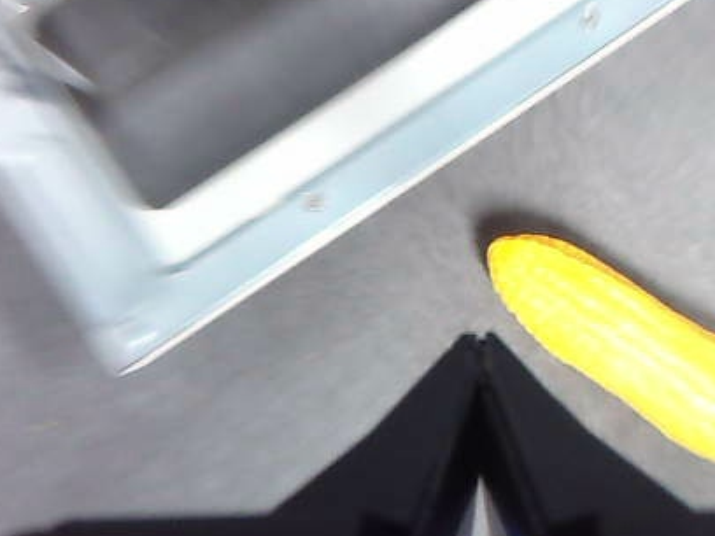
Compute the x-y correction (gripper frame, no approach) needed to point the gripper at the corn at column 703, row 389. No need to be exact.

It's 84 mm right and 101 mm down in the gripper's frame.

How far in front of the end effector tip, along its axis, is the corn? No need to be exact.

About 151 mm, forward only.

